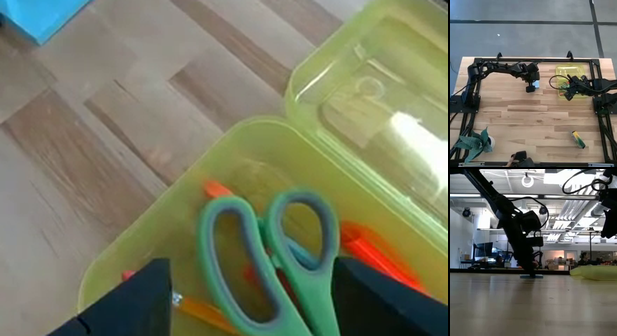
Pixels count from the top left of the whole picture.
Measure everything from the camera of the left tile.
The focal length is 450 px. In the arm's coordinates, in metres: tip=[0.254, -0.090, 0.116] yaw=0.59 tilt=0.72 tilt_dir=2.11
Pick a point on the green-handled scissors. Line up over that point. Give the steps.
Green-handled scissors: at (270, 274)
Where the gripper would land: (231, 318)
Gap right in the image ≈ 0.018 m
Gap up in the image ≈ 0.020 m
Image right, in the arm's axes = (cos(yaw), sin(yaw)) = (cos(0.59), sin(0.59)) = (0.831, 0.556)
Image up, in the arm's axes = (-sin(yaw), cos(yaw)) = (-0.556, 0.831)
Move = gap right · image right + gap up · image up = 0.018 · (0.831, 0.556) + 0.020 · (-0.556, 0.831) = (0.004, 0.027) m
Target = tip + move = (0.254, -0.090) + (0.004, 0.027) = (0.258, -0.063) m
Distance to move = √(0.004² + 0.027²) = 0.027 m
Already lined up (within 0.02 m)? 0.027 ≥ 0.02, so no
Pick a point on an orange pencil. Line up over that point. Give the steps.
Orange pencil: at (208, 312)
Where the gripper would land: (231, 318)
Gap right in the image ≈ -0.011 m
Gap up in the image ≈ 0.006 m
Image right, in the arm's axes = (cos(yaw), sin(yaw)) = (cos(0.59), sin(0.59)) = (0.831, 0.556)
Image up, in the arm's axes = (-sin(yaw), cos(yaw)) = (-0.556, 0.831)
Move = gap right · image right + gap up · image up = -0.011 · (0.831, 0.556) + 0.006 · (-0.556, 0.831) = (-0.012, -0.001) m
Target = tip + move = (0.254, -0.090) + (-0.012, -0.001) = (0.242, -0.091) m
Distance to move = √((-0.012)² + (-0.001)²) = 0.012 m
Already lined up (within 0.02 m)? 0.012 < 0.02, so yes
